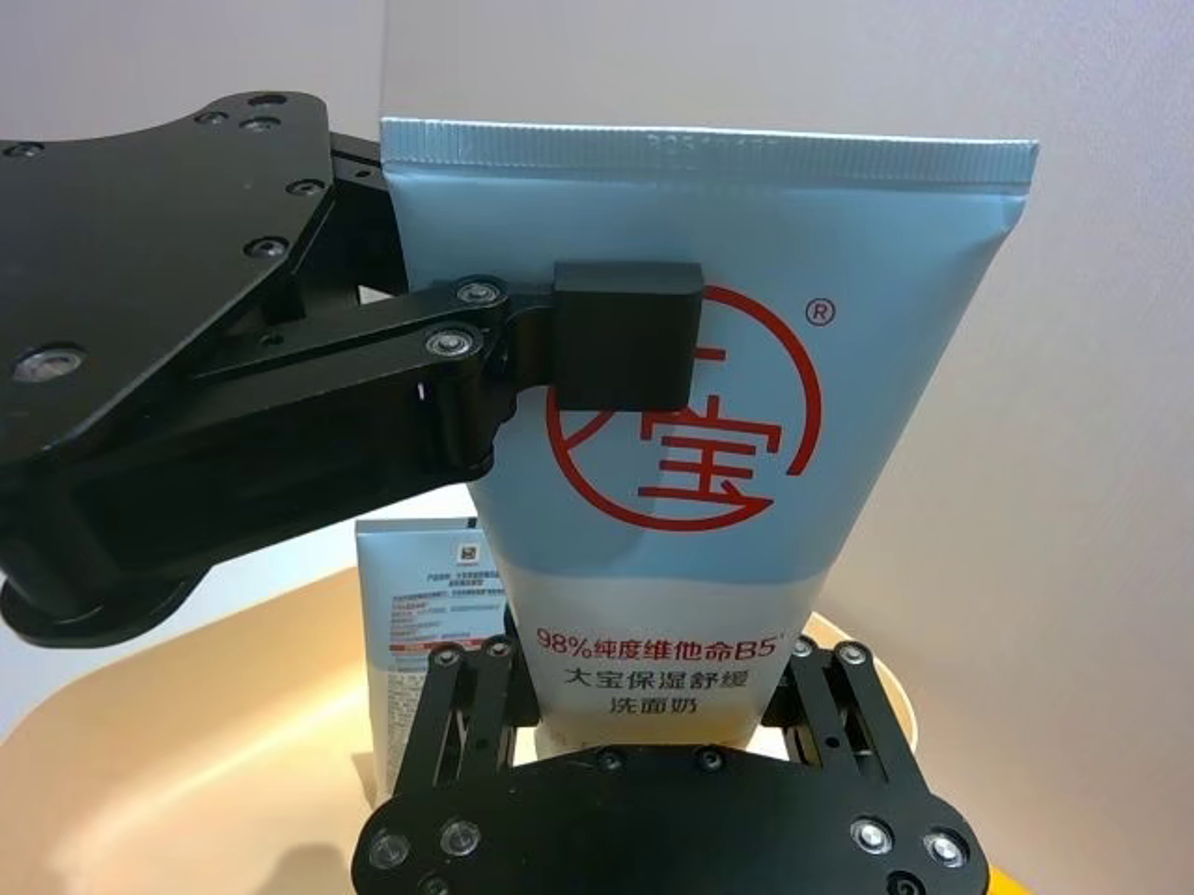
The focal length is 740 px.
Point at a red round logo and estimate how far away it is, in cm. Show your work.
Pixel: (698, 455)
Edge pixels: (584, 499), (807, 352)
Size in pixels = sqrt((807 - 584)^2 + (499 - 352)^2) = 267 px
True size: about 3.7 cm
Depth = focal length * true size / size in pixels = 740 * 3.7 / 267 = 10.3 cm
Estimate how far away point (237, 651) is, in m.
0.338
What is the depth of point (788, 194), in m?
0.082
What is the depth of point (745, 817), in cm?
11.0
